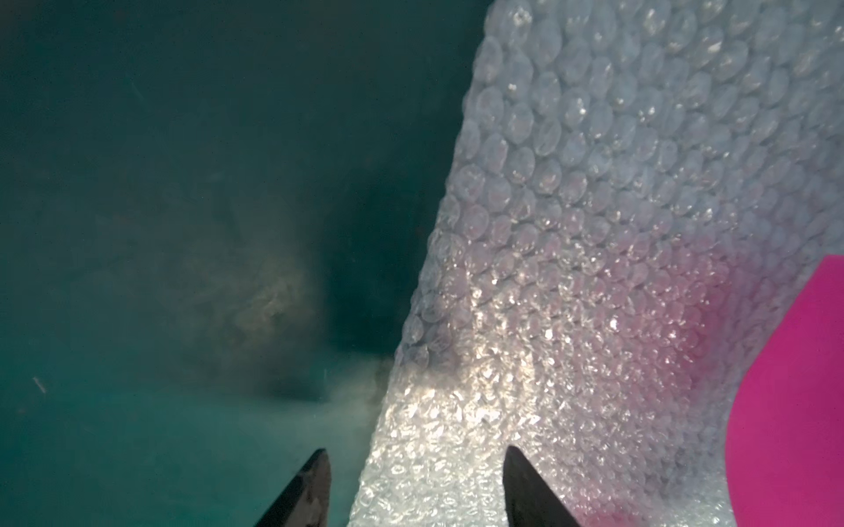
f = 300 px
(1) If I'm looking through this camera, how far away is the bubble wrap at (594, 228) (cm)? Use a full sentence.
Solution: From the lens, the bubble wrap at (594, 228) is about 10.0 cm away.
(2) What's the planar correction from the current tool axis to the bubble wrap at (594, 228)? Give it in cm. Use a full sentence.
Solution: Move the gripper 6.0 cm to the right and 5.5 cm up.
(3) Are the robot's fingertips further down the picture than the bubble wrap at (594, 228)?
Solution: Yes.
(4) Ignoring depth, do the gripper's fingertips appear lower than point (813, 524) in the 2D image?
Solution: No.
